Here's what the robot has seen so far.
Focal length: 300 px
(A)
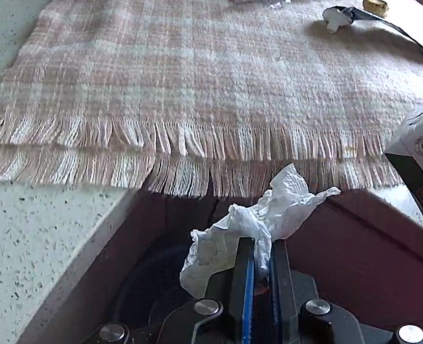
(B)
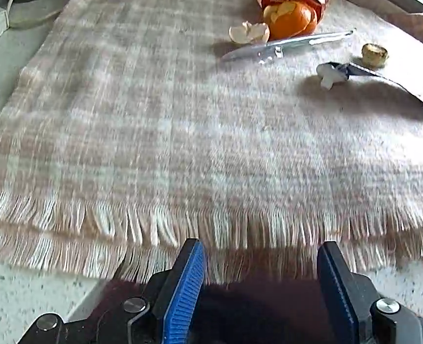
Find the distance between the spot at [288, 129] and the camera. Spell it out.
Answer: Twenty-five centimetres
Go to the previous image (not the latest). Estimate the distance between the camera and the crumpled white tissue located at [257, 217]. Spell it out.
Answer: Twelve centimetres
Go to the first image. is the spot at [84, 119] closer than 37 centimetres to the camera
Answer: Yes
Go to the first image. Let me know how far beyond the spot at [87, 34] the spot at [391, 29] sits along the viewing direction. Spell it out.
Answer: Nine centimetres
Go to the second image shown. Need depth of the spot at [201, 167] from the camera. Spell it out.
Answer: Twenty-one centimetres
